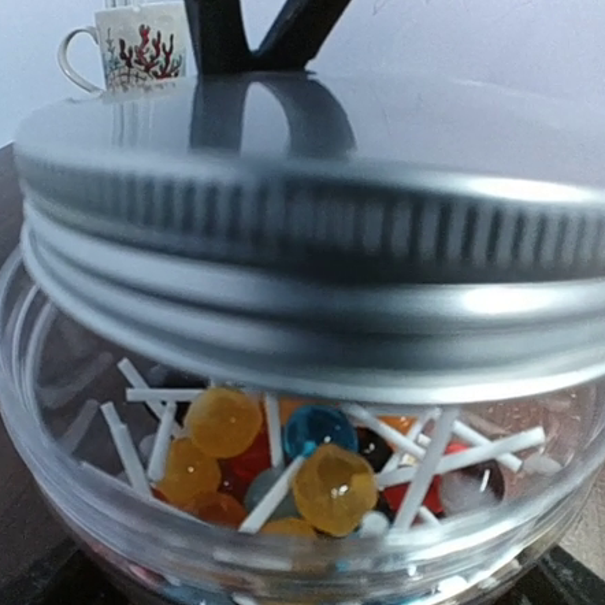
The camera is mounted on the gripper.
Q: Vertically, in the tool's frame, how far is it from the tool tip's line to the cup?
A: 162 mm up
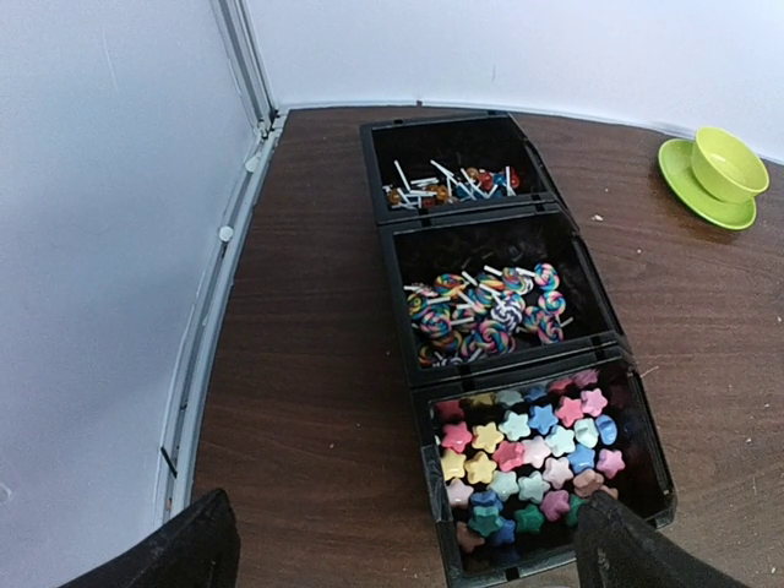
Q: Vertically, in the tool's frame, how far is it from the tool tip's line to the black tray at 483,140?
A: 80 mm up
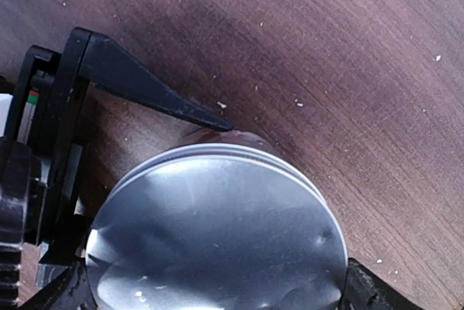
Q: Vertically, in the tool's frame, how far is it from the tool tip's line to the silver lid?
A: 22 mm up
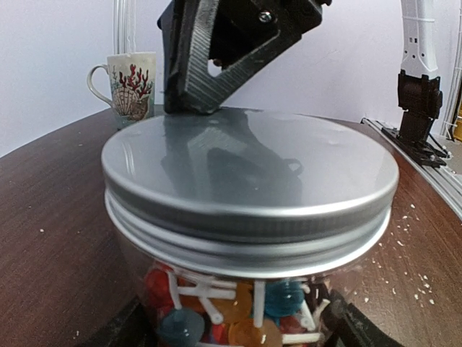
Q: Vertically, in the tool's frame, how far is it from the tool tip's line to the jar?
A: 65 mm up
